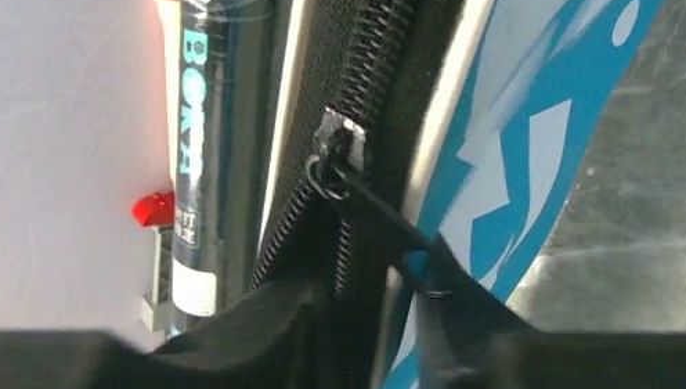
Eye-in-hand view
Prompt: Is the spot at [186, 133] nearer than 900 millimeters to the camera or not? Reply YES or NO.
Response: YES

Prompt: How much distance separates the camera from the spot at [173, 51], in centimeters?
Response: Maybe 57.9 centimeters.

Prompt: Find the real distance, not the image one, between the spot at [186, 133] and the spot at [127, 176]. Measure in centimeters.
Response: 19.4 centimeters or so.

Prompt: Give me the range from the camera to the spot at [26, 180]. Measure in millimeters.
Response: 576 millimeters, roughly.

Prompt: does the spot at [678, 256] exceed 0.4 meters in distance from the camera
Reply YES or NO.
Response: NO

